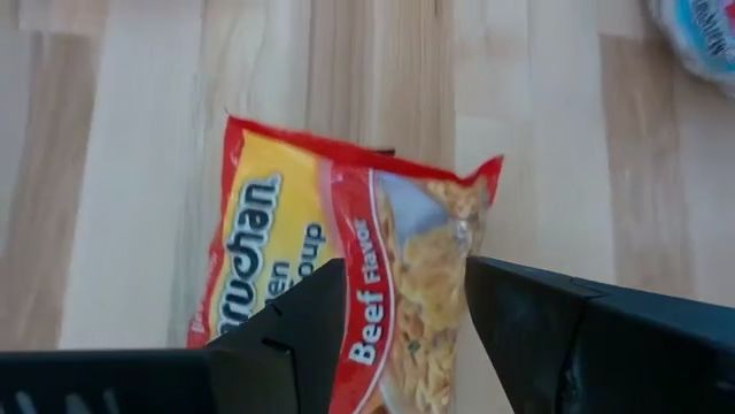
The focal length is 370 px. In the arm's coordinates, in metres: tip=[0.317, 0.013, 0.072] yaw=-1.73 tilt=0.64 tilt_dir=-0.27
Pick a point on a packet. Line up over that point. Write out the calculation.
Packet: pixel (396, 282)
Going straight down, the gripper lands at: (391, 285)
Error right in the picture ≈ 0.002 m
Error up in the picture ≈ 0.001 m
Picture right, in the arm's axes = (cos(yaw), sin(yaw)) = (cos(-1.73), sin(-1.73)) = (-0.159, -0.987)
Picture up, in the arm's axes = (-sin(yaw), cos(yaw)) = (0.987, -0.159)
Move = error right × picture right + error up × picture up = 0.002 × (-0.159, -0.987) + 0.001 × (0.987, -0.159) = (0.001, -0.002) m
Goal = tip + move = (0.317, 0.013) + (0.001, -0.002) = (0.318, 0.011) m
Distance to move = √(0.001² + (-0.002)²) = 0.002 m
Lined up before the move (within 0.02 m)? 0.002 < 0.02, so yes
